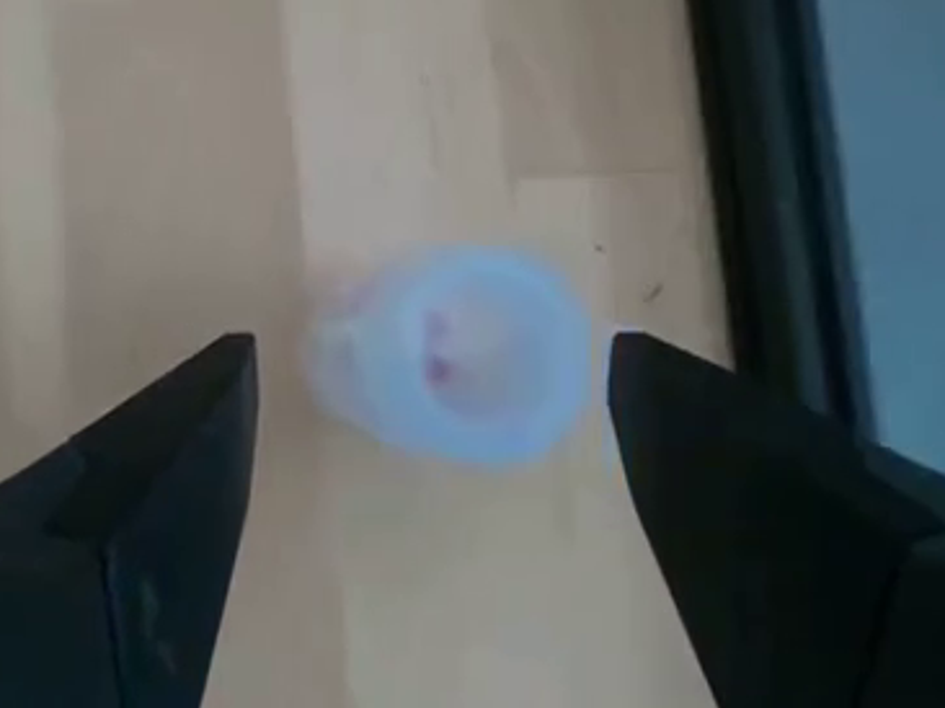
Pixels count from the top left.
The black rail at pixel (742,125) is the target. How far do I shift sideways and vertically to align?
right: 7.8 cm and up: 1.5 cm
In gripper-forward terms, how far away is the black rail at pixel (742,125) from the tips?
~9.5 cm
